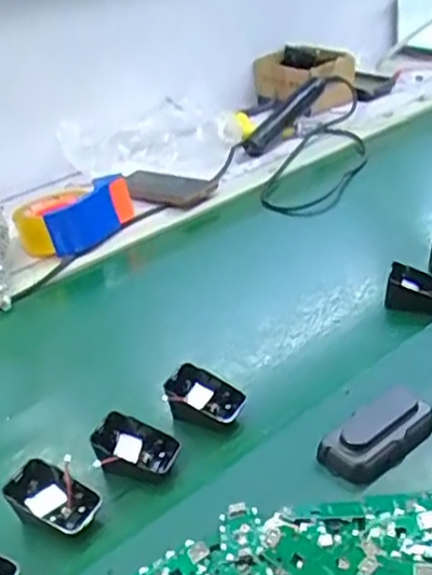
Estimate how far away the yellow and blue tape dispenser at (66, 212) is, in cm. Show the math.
Edge pixels: (19, 239), (132, 202)
Physical size ≈ 15.8 cm
Size in the image = sqrt((132 - 19)^2 + (239 - 202)^2) = 119 px
Focal length ≈ 690 px
Depth = focal length * physical size / size in the image = 690 * 15.8 / 119 = 91.6 cm
